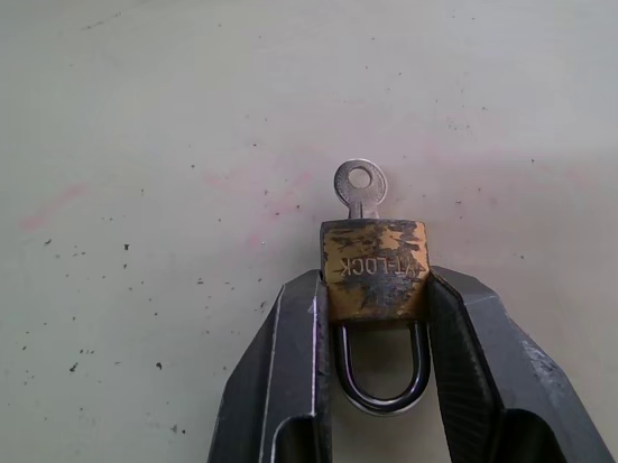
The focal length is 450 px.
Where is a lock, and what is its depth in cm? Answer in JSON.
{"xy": [375, 258], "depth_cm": 9.7}
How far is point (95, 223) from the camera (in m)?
0.112
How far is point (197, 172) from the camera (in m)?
0.119
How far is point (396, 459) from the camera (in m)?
0.087
